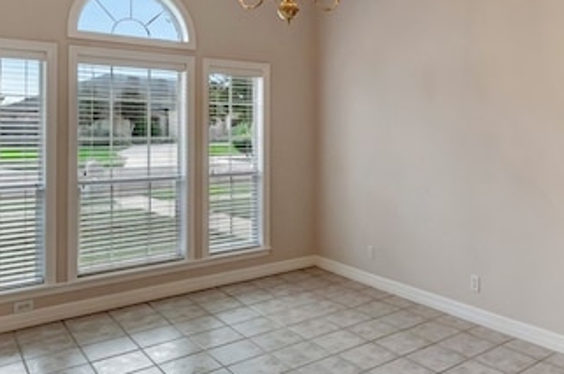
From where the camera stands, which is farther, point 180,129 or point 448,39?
point 180,129

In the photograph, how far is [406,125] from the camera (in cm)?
449

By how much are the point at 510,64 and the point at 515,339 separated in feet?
6.80

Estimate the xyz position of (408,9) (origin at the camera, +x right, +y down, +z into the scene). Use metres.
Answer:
(1.18, -1.65, 4.35)

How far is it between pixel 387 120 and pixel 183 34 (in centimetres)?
213

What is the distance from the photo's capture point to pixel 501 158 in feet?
11.9

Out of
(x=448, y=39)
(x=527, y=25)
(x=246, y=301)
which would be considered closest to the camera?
(x=527, y=25)

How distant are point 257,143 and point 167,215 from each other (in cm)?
118

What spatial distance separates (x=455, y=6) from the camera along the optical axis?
3.88m

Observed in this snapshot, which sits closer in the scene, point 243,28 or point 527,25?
point 527,25

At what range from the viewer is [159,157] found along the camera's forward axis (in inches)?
192

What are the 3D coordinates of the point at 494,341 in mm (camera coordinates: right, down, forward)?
(1585, 1139, 3583)

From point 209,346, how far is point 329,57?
3.22 m

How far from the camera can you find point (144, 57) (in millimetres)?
4654

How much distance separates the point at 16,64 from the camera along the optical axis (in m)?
4.21

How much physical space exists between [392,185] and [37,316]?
3.18 meters

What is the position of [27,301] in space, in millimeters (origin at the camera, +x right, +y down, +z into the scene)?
(-1971, 877, 4414)

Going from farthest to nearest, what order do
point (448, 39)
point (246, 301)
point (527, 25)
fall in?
point (246, 301), point (448, 39), point (527, 25)

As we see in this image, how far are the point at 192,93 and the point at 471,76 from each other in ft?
8.64

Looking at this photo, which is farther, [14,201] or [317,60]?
[317,60]

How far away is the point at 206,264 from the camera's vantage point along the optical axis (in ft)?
17.0

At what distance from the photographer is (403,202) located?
15.1 feet

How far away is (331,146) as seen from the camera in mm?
5514
